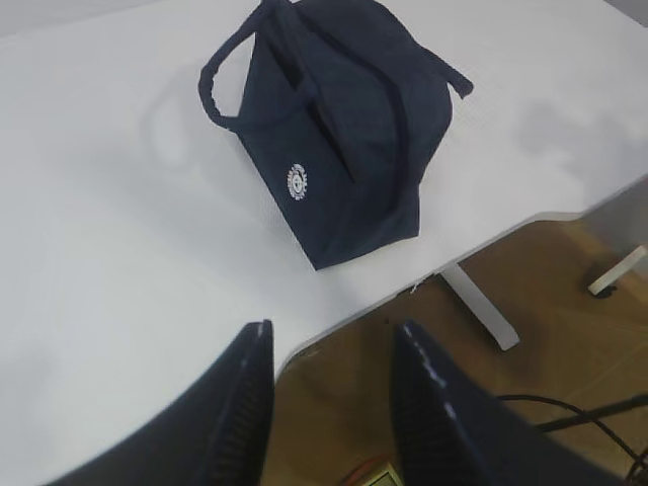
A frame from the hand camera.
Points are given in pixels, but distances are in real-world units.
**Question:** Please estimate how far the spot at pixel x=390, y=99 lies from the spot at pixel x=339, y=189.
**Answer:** about 3.4 inches

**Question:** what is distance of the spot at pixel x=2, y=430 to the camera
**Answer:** about 15.6 inches

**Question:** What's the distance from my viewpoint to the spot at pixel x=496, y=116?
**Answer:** about 26.2 inches

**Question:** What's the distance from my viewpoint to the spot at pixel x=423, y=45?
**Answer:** about 29.4 inches

